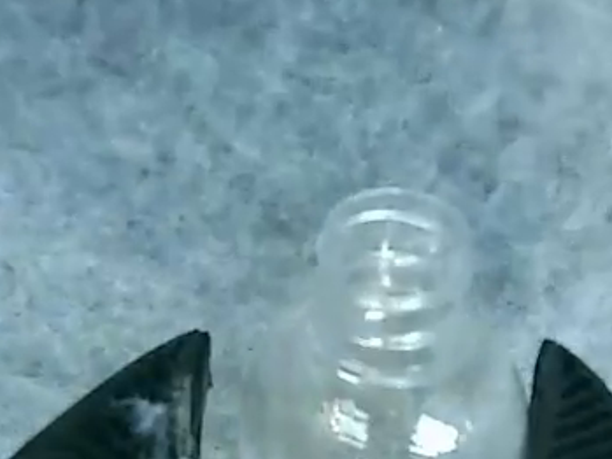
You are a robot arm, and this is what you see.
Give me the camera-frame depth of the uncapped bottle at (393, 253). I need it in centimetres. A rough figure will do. 12 centimetres
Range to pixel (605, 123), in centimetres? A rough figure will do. 11 centimetres
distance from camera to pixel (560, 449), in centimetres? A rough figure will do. 10 centimetres
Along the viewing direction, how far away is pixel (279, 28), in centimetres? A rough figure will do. 11 centimetres
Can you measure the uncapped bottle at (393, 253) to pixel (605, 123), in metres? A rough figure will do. 0.04 metres
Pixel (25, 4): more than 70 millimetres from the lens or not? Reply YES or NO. YES
